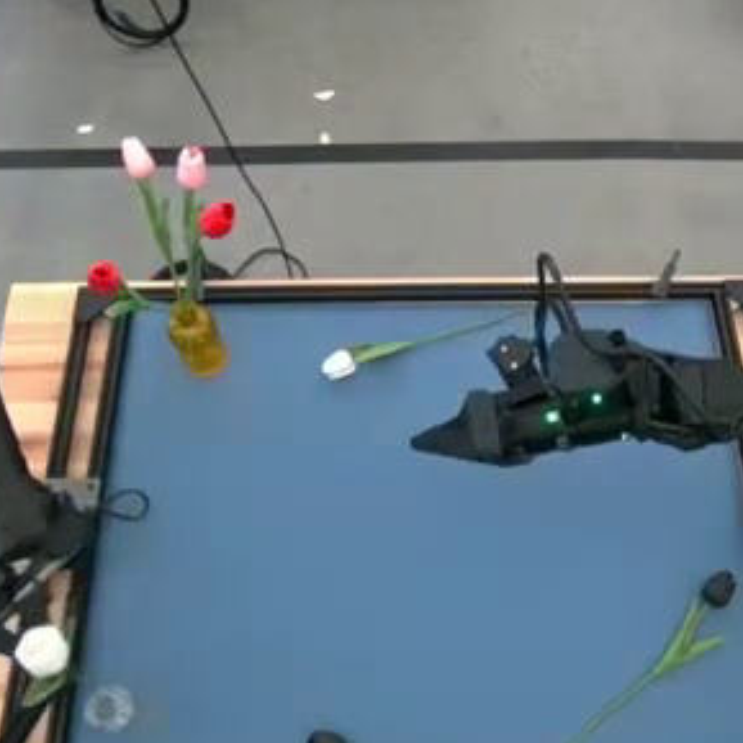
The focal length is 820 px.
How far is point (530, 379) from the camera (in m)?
0.749
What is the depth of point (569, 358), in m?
0.667
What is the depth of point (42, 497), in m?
0.911
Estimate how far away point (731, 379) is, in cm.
69.8
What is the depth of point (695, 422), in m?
0.688
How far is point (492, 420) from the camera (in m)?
0.684
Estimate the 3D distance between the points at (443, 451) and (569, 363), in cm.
15.4
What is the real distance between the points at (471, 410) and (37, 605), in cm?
38.6
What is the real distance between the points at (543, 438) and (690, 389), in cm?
13.3
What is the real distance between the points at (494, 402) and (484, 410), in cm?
1.1
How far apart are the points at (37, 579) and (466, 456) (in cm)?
37.8
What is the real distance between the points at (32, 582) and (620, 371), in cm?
51.3
